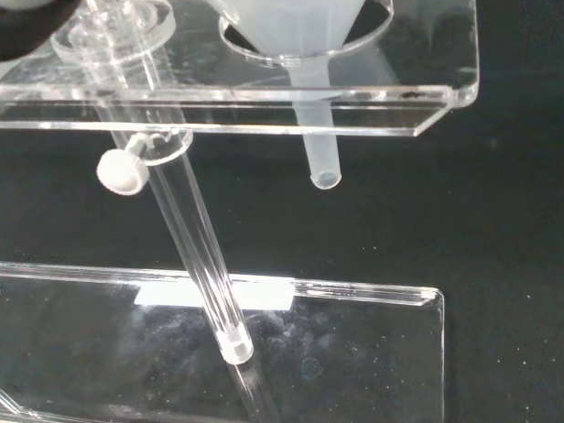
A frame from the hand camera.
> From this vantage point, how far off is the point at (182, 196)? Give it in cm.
Approximately 19.6 cm.
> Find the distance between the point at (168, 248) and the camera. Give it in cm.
Around 34.9 cm.
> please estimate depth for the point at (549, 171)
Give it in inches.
Close to 13.7 in.
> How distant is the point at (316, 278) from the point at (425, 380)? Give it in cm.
roughly 8.3 cm
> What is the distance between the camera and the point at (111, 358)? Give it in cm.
29.3 cm or so.
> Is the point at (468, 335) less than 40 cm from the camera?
Yes
